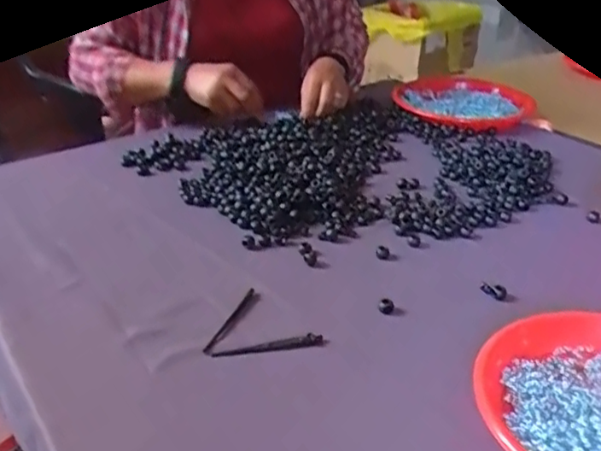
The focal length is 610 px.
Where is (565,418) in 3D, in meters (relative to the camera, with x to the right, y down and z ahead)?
(0.205, 0.149, 0.474)

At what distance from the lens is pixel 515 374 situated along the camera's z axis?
52.5cm

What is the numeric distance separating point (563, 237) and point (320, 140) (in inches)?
14.68

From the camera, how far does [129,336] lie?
581mm

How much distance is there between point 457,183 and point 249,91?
1.213 feet

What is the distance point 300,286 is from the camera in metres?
0.649

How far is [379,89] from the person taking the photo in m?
1.150

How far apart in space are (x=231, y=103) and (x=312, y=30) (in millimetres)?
248

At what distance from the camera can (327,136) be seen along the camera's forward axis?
952 mm

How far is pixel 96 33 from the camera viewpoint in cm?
102.6

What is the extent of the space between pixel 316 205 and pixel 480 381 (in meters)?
0.341

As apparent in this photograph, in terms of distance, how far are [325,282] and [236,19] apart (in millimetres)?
620

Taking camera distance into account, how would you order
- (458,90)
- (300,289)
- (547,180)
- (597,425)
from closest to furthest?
(597,425), (300,289), (547,180), (458,90)

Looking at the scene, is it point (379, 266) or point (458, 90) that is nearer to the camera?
point (379, 266)

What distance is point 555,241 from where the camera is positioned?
73.7 centimetres

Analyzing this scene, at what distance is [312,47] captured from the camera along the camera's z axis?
3.821 feet

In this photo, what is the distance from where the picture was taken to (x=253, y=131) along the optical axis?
96.0 cm

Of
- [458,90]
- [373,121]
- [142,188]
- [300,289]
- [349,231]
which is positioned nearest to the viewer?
[300,289]

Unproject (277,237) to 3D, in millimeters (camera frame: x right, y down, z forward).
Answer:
(-28, 14, 745)

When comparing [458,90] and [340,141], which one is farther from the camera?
[458,90]

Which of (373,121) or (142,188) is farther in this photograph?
(373,121)

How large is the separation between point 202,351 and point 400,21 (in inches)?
73.78

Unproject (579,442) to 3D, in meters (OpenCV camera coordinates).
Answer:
(0.204, 0.158, 0.449)
